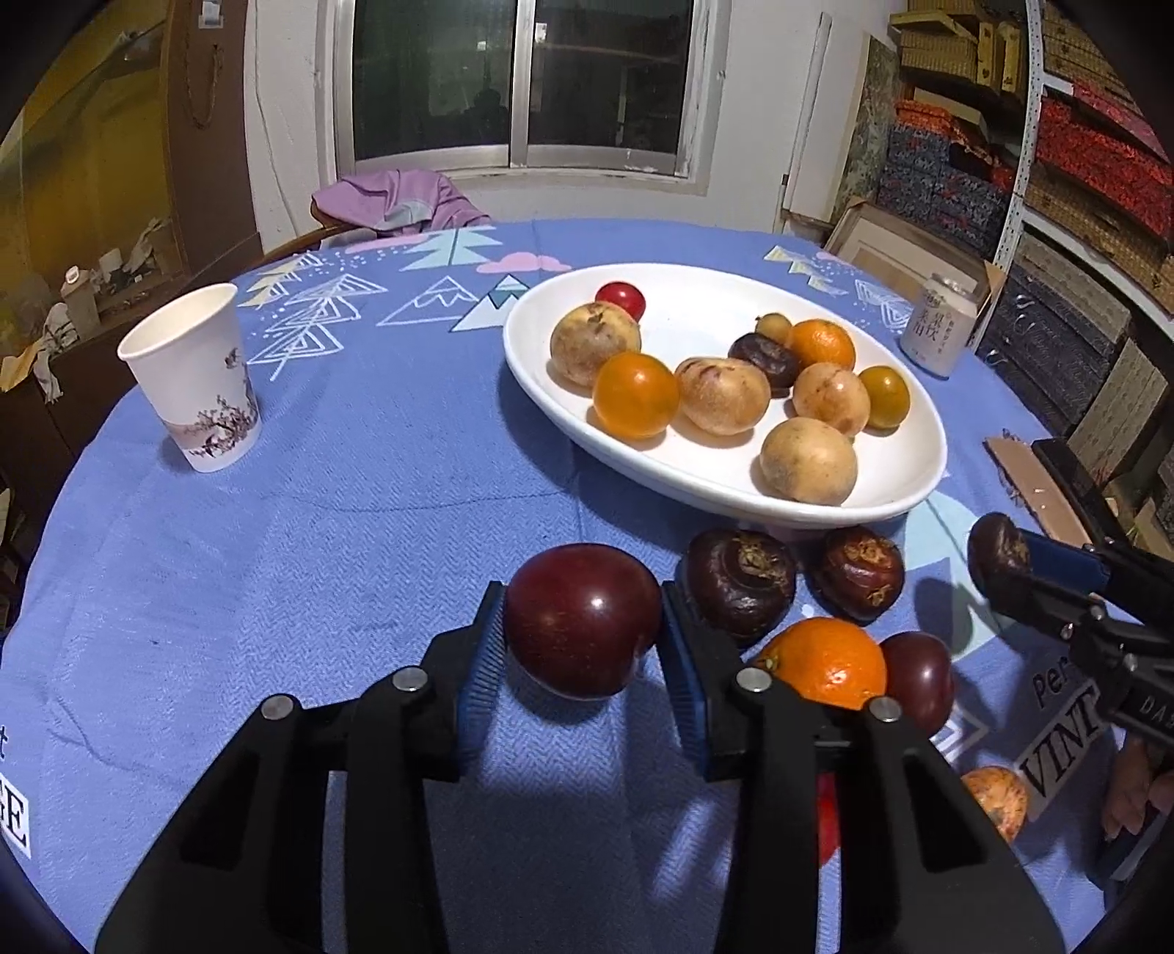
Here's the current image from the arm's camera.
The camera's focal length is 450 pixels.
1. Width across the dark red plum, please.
3.7 cm.
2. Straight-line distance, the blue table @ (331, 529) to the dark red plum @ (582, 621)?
12.7 cm.
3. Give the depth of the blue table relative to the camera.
16.7 cm.
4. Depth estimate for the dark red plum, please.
9.6 cm.
